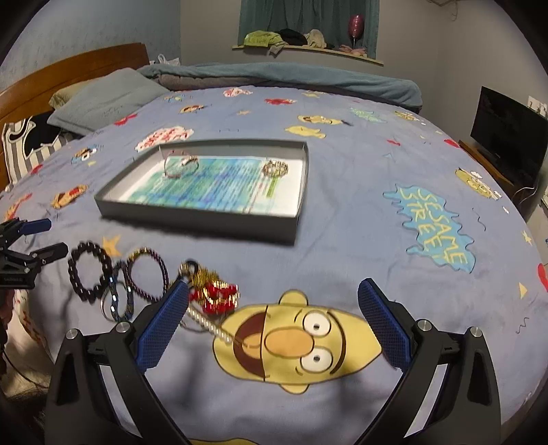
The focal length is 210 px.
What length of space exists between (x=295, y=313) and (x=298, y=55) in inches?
94.11

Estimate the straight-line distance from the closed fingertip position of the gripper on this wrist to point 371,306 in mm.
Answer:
62

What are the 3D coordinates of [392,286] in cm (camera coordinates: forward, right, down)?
(16.4, 11.0, 5.6)

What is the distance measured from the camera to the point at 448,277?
17.0 centimetres

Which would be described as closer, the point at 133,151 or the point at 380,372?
the point at 380,372

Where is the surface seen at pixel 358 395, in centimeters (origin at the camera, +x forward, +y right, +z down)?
(11.0, 6.6, 12.9)

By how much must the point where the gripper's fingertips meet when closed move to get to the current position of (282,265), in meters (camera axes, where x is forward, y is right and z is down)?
(0.057, 0.009, 0.000)

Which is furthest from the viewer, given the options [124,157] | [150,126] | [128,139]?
[150,126]

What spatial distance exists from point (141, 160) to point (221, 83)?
0.969 m

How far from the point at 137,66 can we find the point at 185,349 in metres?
1.972

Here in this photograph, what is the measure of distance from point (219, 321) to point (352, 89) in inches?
47.72

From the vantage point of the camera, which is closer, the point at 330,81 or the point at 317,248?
the point at 317,248

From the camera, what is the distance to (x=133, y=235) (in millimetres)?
221

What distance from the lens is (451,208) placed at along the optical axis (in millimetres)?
251

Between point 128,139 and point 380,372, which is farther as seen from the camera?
point 128,139

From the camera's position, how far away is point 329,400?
0.112 metres

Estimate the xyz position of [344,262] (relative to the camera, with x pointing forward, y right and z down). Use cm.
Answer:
(18.3, 6.7, 3.4)

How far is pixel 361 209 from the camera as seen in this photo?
0.249m

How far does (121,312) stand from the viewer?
162 mm

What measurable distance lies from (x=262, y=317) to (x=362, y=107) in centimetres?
87.6

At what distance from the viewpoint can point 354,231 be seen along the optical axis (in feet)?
0.723

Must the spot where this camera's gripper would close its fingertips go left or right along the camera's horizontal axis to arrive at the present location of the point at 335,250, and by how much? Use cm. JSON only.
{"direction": "right", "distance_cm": 6.0}

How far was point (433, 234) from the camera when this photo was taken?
0.716 ft

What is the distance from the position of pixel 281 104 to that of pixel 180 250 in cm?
68.6

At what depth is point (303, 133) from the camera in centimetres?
44.2

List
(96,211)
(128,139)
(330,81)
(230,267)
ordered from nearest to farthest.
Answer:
(230,267) < (96,211) < (128,139) < (330,81)

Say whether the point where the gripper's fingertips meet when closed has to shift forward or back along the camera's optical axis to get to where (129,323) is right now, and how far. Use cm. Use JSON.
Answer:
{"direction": "back", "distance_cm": 6.7}
